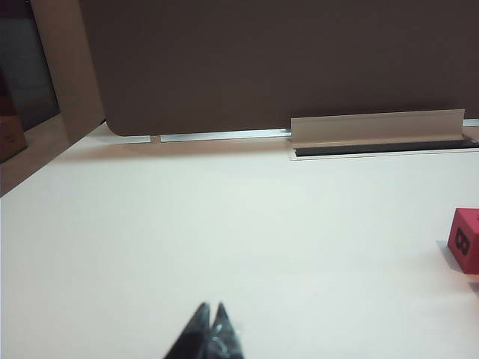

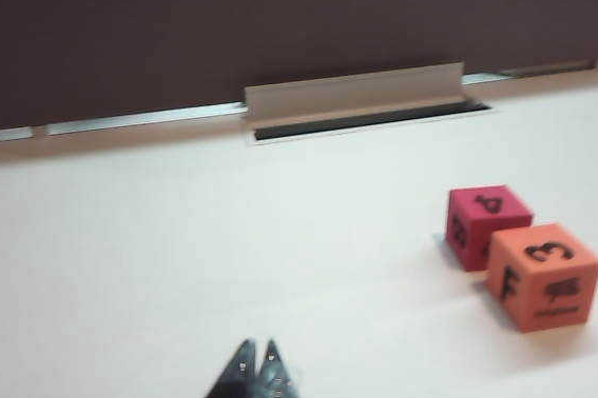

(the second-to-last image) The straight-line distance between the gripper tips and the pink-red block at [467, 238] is 34.2 cm.
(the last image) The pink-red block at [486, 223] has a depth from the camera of 37.3 cm.
